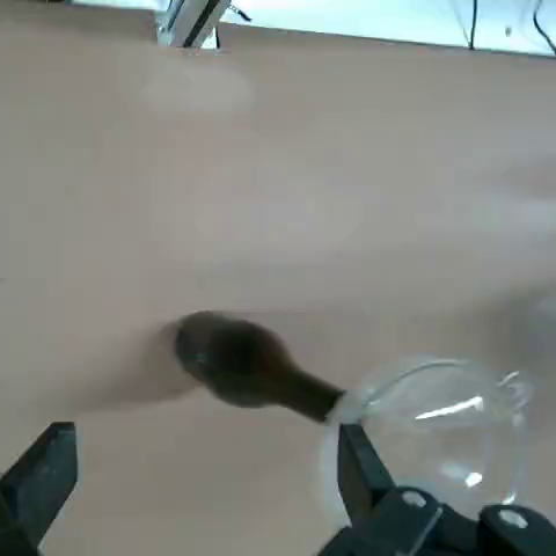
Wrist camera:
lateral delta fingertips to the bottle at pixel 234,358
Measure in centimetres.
right by 0.5
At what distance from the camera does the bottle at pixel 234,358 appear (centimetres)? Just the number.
41.6
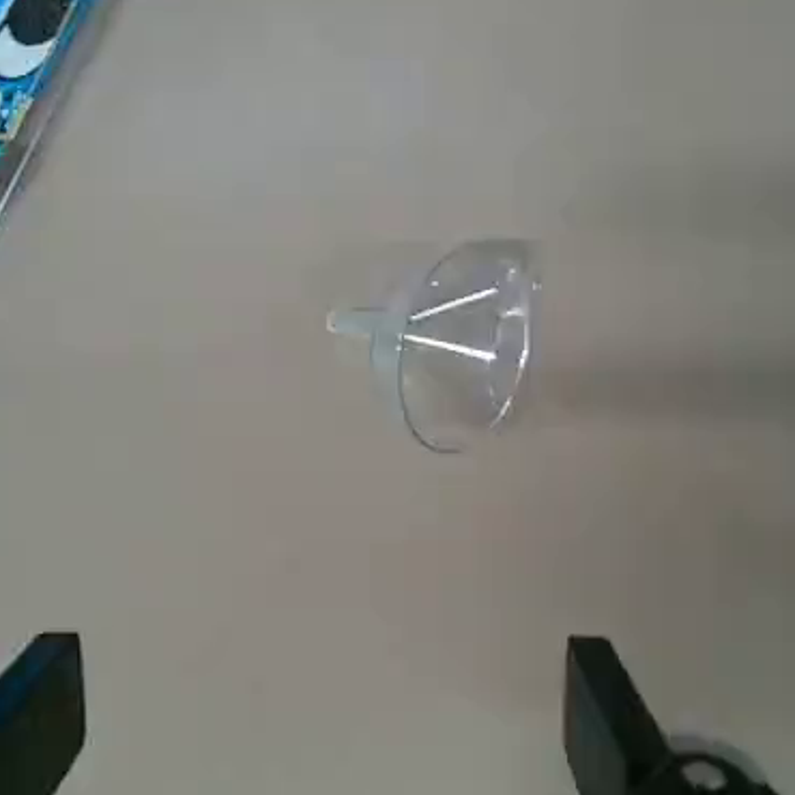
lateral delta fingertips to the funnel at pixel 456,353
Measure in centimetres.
right by 5.2
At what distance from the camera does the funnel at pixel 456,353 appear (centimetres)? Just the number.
49.5
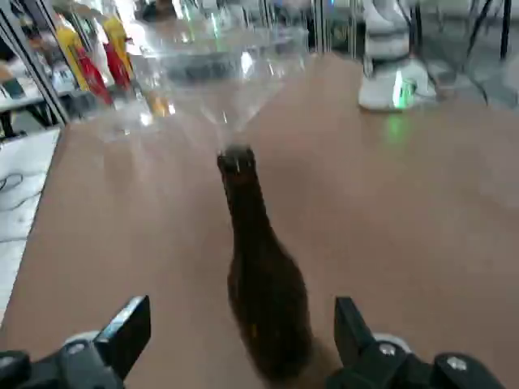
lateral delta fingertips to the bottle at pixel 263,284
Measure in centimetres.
right by 0.9
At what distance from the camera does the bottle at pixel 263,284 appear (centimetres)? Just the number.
29.2
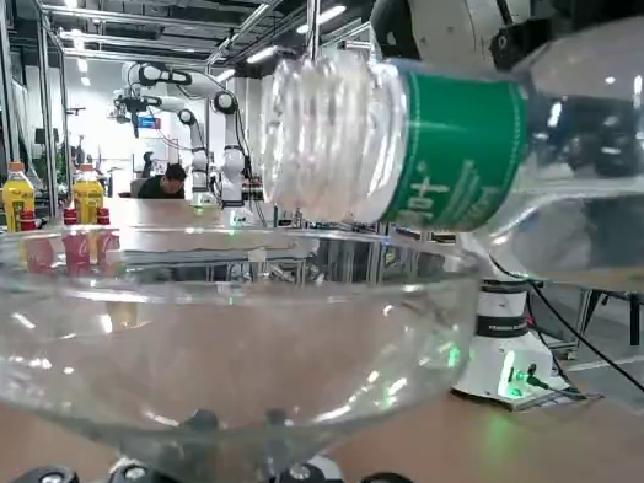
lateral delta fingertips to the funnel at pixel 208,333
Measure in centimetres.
left by 0.1
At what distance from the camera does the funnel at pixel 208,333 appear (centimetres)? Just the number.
8.7
